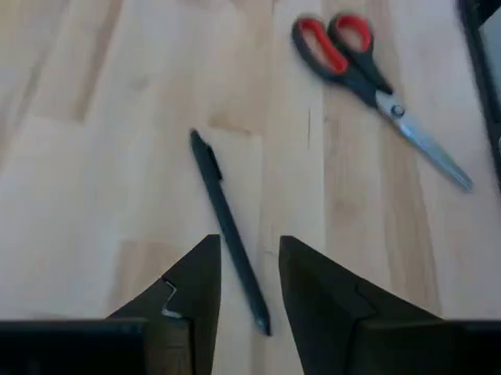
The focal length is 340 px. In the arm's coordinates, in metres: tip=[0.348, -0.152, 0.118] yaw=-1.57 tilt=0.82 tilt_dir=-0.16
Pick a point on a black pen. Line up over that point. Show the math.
Black pen: at (204, 154)
Spot straight below the gripper: (208, 299)
Gap right in the picture ≈ -0.006 m
Gap up in the picture ≈ 0.096 m
Picture right, in the arm's axes = (cos(yaw), sin(yaw)) = (cos(-1.57), sin(-1.57)) = (0.001, -1.000)
Picture up, in the arm's axes = (-sin(yaw), cos(yaw)) = (1.000, 0.001)
Move = gap right × picture right + gap up × picture up = -0.006 × (0.001, -1.000) + 0.096 × (1.000, 0.001) = (0.096, 0.006) m
Goal = tip + move = (0.348, -0.152) + (0.096, 0.006) = (0.444, -0.146) m
Distance to move = √(0.096² + 0.006²) = 0.096 m
Lined up already (within 0.02 m)? 0.096 ≥ 0.02, so no
